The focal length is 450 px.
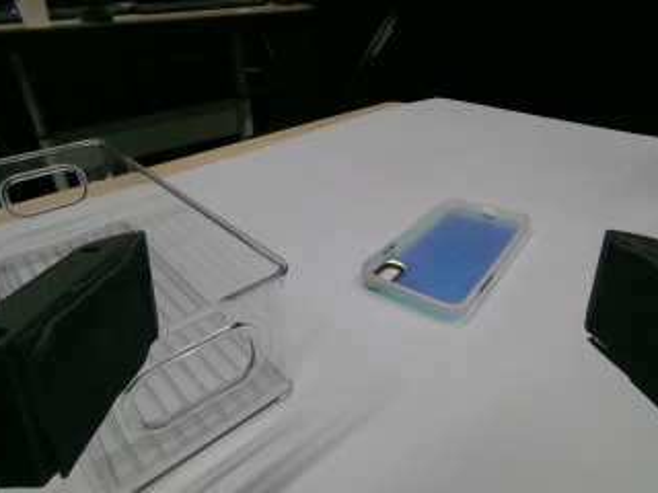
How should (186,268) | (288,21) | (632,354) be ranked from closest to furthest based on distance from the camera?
(632,354) → (186,268) → (288,21)

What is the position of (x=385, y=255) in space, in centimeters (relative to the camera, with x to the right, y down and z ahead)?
(4.1, 0.7, 32.4)

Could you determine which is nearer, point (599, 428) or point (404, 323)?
point (599, 428)

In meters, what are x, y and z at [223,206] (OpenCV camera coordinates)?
(-0.096, -0.037, 0.410)

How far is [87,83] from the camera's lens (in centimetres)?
158.6

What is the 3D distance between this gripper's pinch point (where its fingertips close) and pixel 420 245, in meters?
0.234

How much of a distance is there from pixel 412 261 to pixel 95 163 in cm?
25.9

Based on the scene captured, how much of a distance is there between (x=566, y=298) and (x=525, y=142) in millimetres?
313

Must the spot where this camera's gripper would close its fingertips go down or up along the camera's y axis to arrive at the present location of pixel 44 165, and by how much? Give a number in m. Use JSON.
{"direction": "up", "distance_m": 0.062}

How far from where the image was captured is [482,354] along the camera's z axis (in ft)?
0.790

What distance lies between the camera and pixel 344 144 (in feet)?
1.799

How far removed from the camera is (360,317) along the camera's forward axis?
271mm

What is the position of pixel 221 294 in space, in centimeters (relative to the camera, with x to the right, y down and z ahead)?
(-7.1, 3.2, 29.6)

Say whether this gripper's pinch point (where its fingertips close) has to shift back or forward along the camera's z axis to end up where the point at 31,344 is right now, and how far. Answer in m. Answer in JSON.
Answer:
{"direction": "back", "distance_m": 0.051}

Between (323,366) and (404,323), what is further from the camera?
(404,323)

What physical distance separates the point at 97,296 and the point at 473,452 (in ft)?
0.575

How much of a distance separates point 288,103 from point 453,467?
211.2 centimetres

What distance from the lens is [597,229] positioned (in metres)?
0.353

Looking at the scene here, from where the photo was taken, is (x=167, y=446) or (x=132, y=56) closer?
(x=167, y=446)

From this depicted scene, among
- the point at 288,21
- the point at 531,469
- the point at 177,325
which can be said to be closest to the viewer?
the point at 177,325

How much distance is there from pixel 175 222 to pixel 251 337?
0.746 ft

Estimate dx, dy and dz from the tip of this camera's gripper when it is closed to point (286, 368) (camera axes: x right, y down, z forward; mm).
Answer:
(-33, 56, 102)

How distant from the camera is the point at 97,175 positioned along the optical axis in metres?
0.362

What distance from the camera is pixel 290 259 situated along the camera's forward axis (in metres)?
0.329

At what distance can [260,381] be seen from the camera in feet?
0.678

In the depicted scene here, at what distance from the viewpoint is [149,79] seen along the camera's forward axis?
5.565 ft

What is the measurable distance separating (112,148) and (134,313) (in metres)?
0.292
